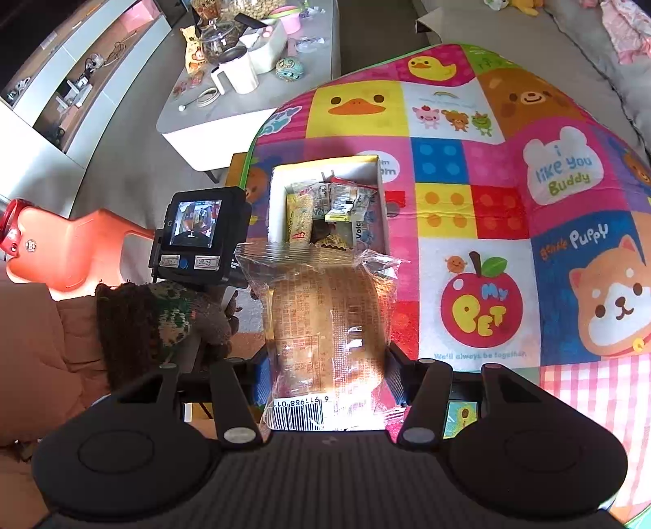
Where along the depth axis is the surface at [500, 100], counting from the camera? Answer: 46.1 centimetres, roughly.
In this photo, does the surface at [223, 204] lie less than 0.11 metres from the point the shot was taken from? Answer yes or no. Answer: no
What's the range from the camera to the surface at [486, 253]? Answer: Depth: 42.6 centimetres.
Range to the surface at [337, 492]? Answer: Roughly 4.2 centimetres from the viewpoint.
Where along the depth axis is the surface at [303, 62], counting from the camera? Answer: About 78.1 centimetres from the camera.
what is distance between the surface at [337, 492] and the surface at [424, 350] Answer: Around 39.2 centimetres, point to point.
